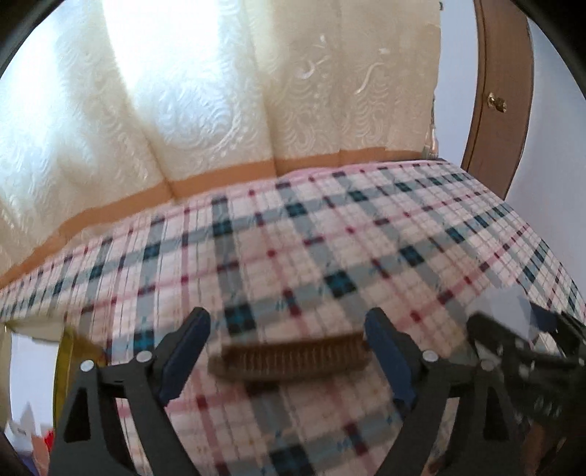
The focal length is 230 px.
Compare the depth of point (409,131) and point (431,313); which is closer to the camera?
point (431,313)
Range to the brown wooden comb at (293,357)? I need it in centimetres.
about 12.2 centimeters
Q: distance between the plaid bed cover at (293,238) and point (323,432)? I need it in centimetres.
about 16.8 centimeters
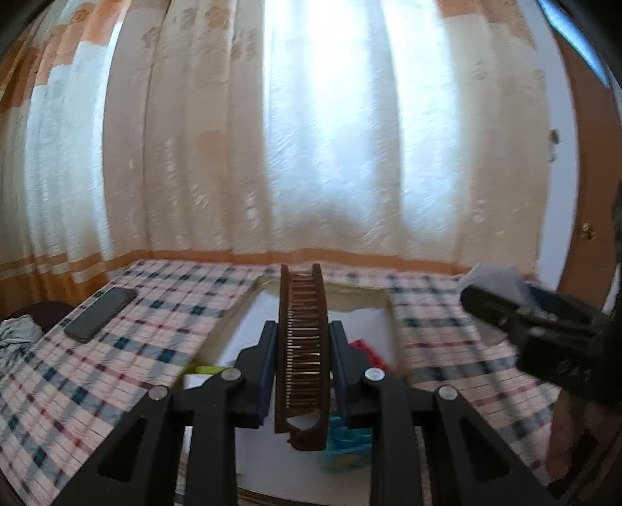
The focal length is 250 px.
Compare the depth of the brown comb at (302,297) and the dark phone at (101,313); which is closer to the camera?
the brown comb
Range to the checked tablecloth at (150,313)? I need it in centimetres.
about 31.9 centimeters
Q: distance between the brown comb at (302,297) and the dark phone at (101,313)? I need it in centimetres.
about 38.0 centimeters
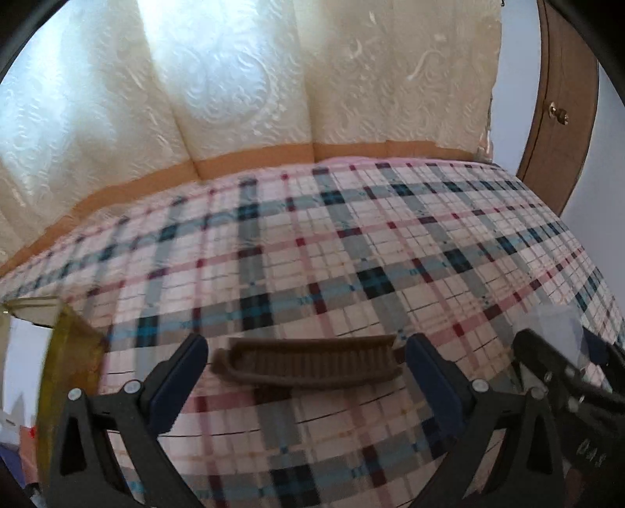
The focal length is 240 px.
Compare the depth of point (320,292) and point (321,237); which is closer to the camera?
point (320,292)
Range to point (463,148)? I need it in centimetres.
about 30.1 centimeters
Q: distance between point (296,135) and point (178,261)? I need it in centimetres.
about 19.0 centimeters
